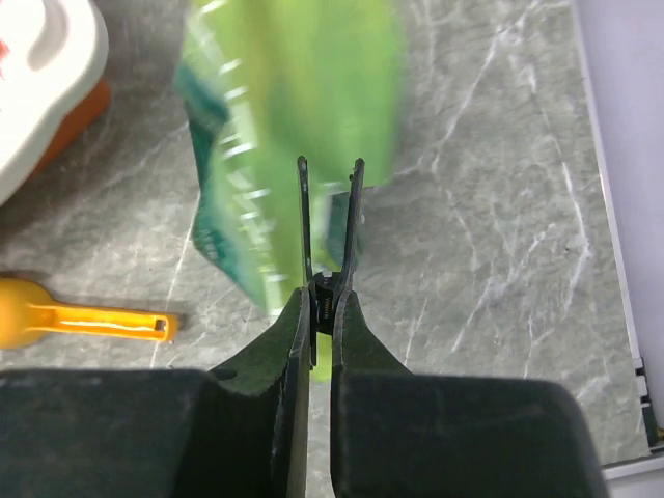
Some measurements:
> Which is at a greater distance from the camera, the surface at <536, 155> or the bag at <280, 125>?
the surface at <536, 155>
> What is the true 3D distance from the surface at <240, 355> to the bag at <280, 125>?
15.1 centimeters
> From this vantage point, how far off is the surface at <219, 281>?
37.8 centimeters
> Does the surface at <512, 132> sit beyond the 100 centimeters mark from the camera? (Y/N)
N
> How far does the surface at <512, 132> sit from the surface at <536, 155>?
3.5 centimeters
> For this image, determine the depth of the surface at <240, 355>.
8.5 centimeters
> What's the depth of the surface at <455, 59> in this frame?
41.9 centimeters
